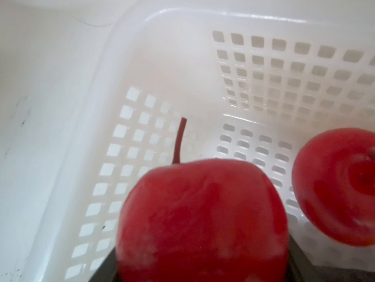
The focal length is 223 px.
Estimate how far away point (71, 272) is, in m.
0.117
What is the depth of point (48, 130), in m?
0.266
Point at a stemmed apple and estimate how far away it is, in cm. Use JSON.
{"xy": [201, 229], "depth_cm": 6.2}
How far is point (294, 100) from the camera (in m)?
0.143
